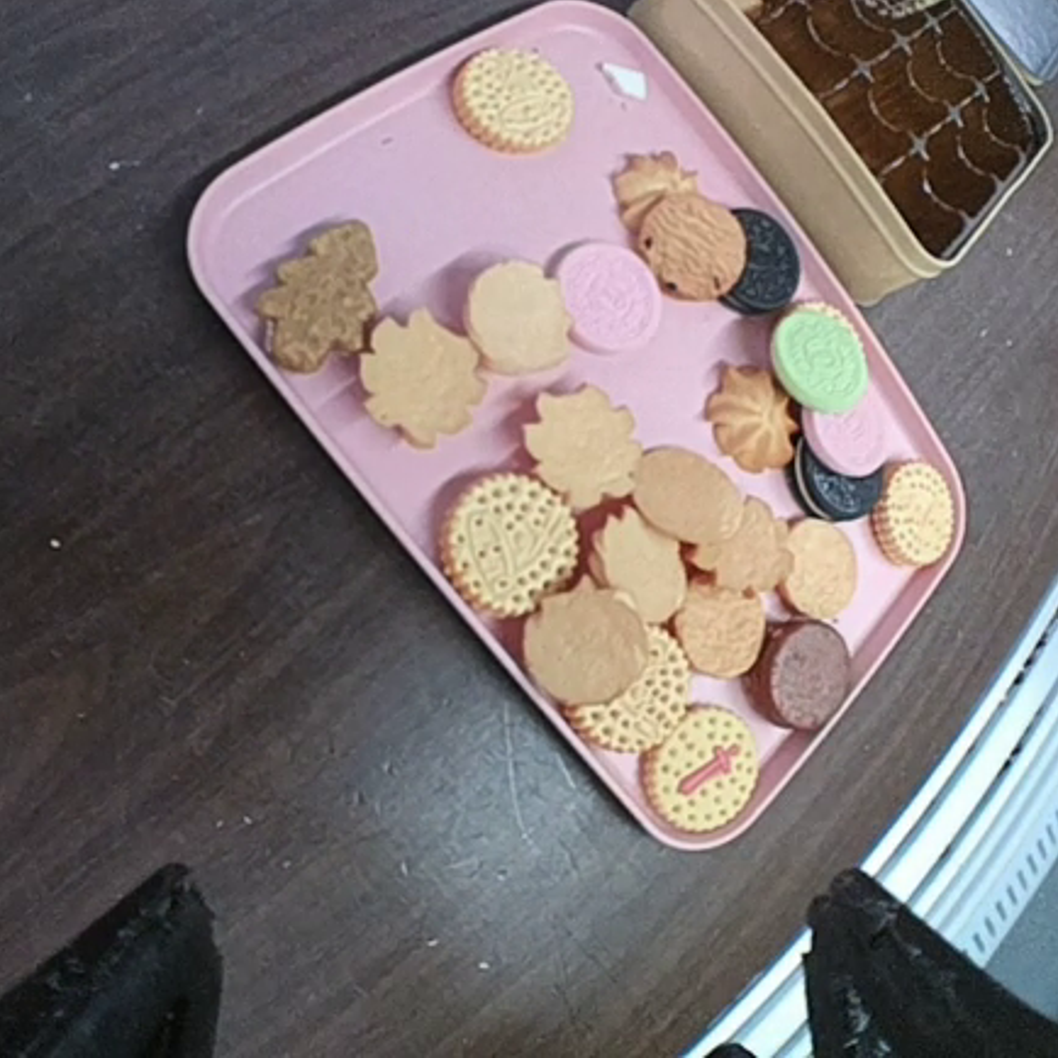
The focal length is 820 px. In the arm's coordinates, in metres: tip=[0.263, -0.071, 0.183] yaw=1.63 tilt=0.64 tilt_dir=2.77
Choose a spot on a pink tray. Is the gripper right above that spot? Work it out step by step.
Pink tray: at (452, 205)
Spot straight below the gripper: (351, 732)
Gap right in the picture ~ 0.029 m
Gap up in the picture ~ 0.188 m
Picture right, in the arm's axes = (cos(yaw), sin(yaw)) = (cos(1.63), sin(1.63)) = (-0.059, 0.998)
Picture up, in the arm's axes = (-sin(yaw), cos(yaw)) = (-0.998, -0.059)
Move = gap right * picture right + gap up * picture up = 0.029 * (-0.059, 0.998) + 0.188 * (-0.998, -0.059) = (-0.189, 0.018) m
Goal = tip + move = (0.263, -0.071) + (-0.189, 0.018) = (0.074, -0.053) m
Distance to move = sqrt((-0.189)**2 + 0.018**2) = 0.190 m
Lined up (within 0.02 m)? 0.190 >= 0.02, so no
